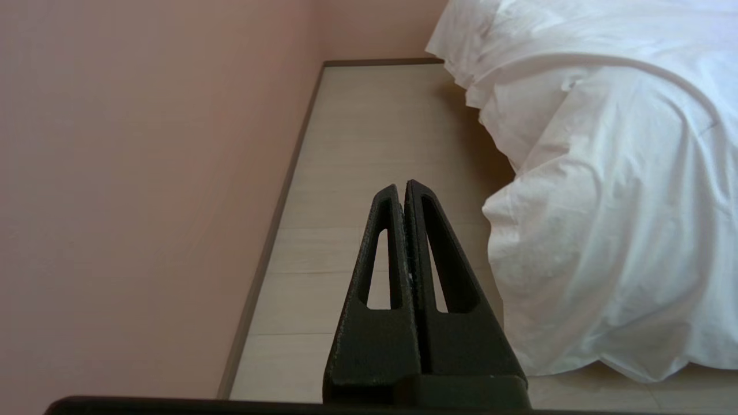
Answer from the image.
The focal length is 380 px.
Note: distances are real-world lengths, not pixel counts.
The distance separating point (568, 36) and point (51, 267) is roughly 0.914 m.
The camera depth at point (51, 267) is 0.373 m.
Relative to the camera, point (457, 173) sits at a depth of 1.492 m.
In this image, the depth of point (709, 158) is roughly 0.502 m.
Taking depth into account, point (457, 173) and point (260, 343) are 0.971 m apart.
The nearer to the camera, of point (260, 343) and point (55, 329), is point (55, 329).
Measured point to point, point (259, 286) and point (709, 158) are 0.944 m apart.
